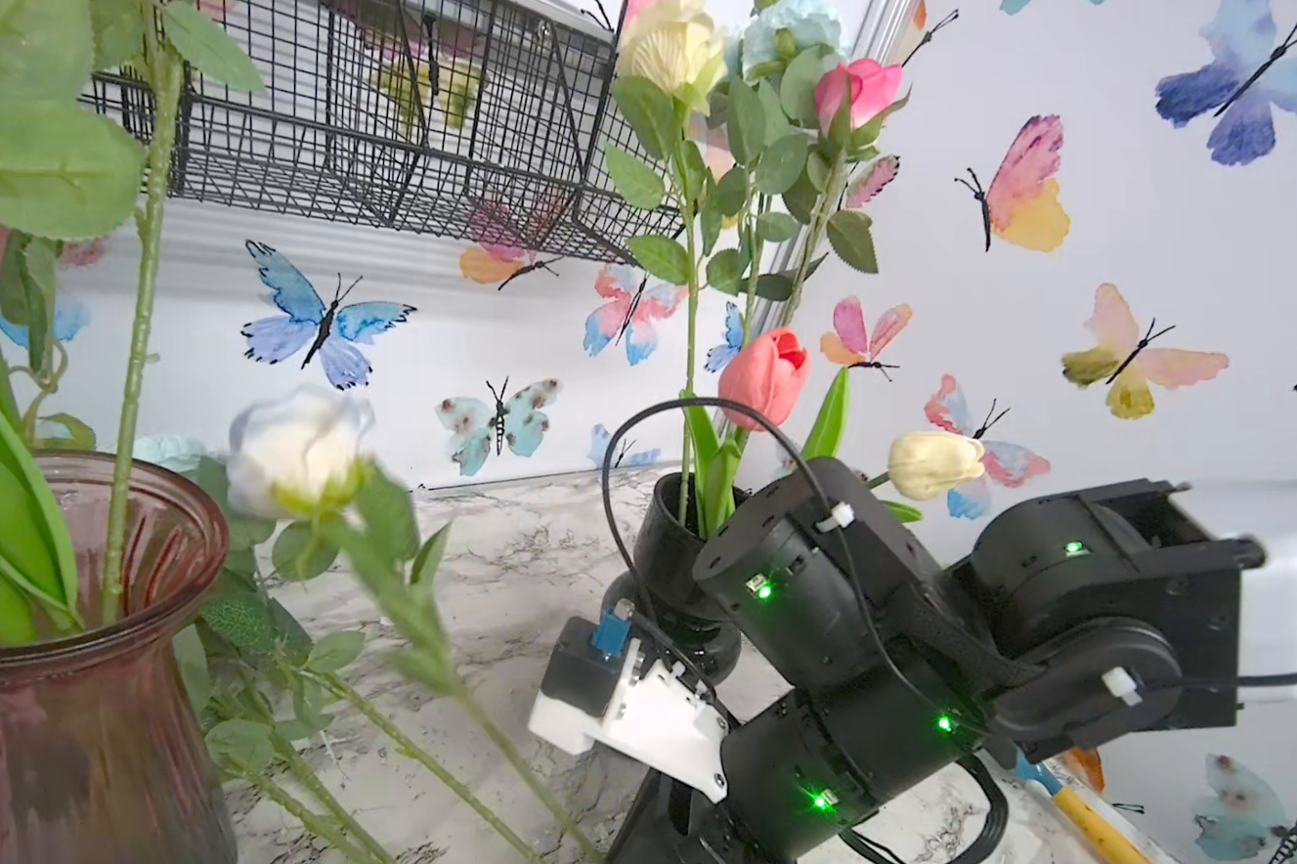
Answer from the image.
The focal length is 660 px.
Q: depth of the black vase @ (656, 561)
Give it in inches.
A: about 16 in
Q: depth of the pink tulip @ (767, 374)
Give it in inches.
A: about 11 in
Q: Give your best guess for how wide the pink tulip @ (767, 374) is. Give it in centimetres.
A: about 3 cm
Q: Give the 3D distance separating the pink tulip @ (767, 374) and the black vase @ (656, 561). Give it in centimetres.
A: about 16 cm
